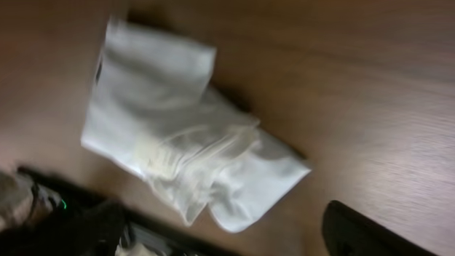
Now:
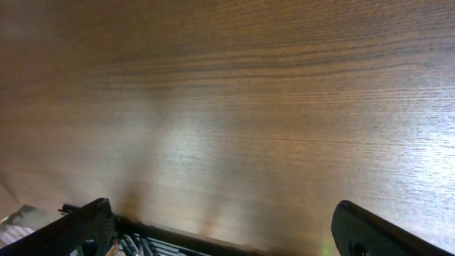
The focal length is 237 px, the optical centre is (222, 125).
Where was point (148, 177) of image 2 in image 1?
hidden
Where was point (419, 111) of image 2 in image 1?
out of view
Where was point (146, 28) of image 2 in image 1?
out of view
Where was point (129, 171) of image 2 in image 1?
hidden
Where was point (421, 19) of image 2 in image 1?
out of view
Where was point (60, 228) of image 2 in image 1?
on the gripper
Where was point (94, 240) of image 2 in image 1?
on the gripper
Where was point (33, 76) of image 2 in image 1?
out of view
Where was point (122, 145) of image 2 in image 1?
hidden
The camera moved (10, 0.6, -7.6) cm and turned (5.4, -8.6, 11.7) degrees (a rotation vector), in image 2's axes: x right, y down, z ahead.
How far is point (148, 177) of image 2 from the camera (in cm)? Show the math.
Match in image 1: hidden, so can't triangulate
Depth by eye: about 41.7 cm
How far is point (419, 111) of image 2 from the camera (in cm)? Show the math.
Match in image 1: out of view, so can't triangulate
Depth by eye: about 19.6 cm
